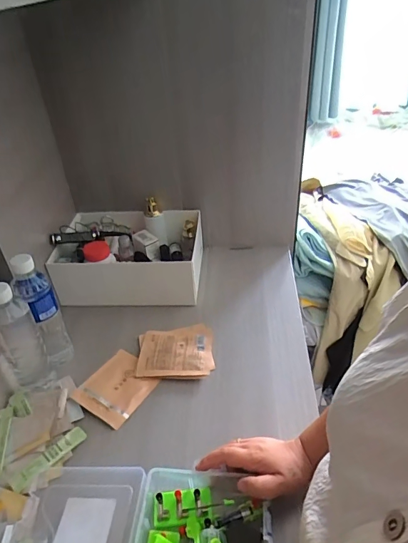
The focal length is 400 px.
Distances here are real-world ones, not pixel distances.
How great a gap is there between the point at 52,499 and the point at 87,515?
2.19 inches

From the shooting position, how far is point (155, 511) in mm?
513

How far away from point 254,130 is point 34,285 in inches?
24.73

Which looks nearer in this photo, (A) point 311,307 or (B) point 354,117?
(A) point 311,307

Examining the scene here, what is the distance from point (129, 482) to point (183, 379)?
18.8 centimetres

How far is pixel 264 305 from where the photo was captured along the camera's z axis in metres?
0.820

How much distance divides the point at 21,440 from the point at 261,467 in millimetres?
349

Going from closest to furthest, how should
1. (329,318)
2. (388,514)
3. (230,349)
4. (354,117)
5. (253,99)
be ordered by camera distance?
(388,514) → (230,349) → (253,99) → (329,318) → (354,117)

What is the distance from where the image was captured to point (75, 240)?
2.706 ft

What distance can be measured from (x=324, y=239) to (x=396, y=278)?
0.690ft

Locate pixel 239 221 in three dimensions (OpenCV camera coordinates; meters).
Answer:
(0.086, -0.121, 0.976)

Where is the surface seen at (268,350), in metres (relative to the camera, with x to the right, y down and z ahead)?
(0.117, 0.144, 0.727)

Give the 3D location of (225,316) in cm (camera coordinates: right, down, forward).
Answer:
(4.2, 8.9, 79.7)

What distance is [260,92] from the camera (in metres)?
0.901

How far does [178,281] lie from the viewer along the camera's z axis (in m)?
0.794

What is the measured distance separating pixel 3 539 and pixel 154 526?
0.594ft

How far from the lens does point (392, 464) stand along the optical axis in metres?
0.248

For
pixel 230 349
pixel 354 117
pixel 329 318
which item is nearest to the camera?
pixel 230 349

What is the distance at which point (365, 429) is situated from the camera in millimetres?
275

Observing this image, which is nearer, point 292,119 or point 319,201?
point 292,119

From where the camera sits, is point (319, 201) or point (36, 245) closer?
point (36, 245)

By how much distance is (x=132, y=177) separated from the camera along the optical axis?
3.009 ft

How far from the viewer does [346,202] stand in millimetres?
1228
